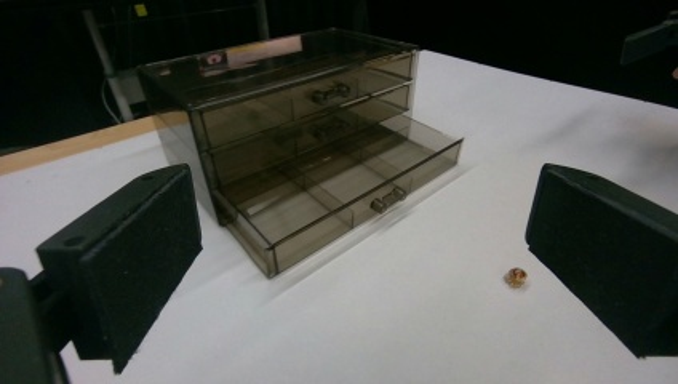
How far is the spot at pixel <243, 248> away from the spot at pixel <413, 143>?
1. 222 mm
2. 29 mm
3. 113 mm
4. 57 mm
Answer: 1. 222 mm
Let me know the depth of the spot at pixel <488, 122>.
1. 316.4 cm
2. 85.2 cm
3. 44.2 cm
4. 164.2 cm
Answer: 3. 44.2 cm
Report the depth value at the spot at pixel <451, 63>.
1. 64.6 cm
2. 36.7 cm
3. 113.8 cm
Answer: 1. 64.6 cm
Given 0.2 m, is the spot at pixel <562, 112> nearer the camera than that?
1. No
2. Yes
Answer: 1. No
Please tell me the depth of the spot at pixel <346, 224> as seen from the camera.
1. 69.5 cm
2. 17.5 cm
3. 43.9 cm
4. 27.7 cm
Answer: 4. 27.7 cm
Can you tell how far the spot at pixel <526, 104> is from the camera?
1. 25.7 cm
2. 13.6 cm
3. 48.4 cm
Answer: 3. 48.4 cm
